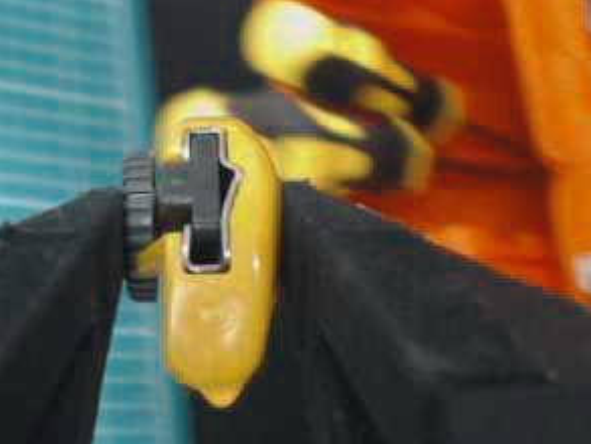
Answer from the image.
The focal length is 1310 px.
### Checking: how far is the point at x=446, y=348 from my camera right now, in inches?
The camera is 3.9in from the point at x=446, y=348.

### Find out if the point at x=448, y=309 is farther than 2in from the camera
Yes.

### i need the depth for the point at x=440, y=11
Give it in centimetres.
40.4cm or so.

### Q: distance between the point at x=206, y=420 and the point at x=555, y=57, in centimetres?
About 25.0cm apart.

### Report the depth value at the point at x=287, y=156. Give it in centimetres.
It's roughly 35.2cm from the lens.

